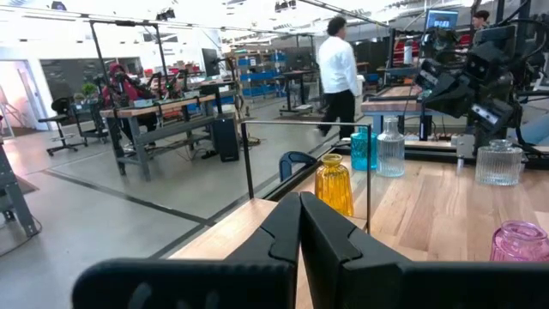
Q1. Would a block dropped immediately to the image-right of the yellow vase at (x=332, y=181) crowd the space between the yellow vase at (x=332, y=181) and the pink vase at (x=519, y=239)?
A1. Yes

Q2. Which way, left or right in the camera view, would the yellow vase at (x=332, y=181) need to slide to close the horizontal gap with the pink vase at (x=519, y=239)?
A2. Right

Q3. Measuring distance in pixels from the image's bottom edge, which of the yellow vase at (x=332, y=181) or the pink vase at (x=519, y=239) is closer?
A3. The pink vase

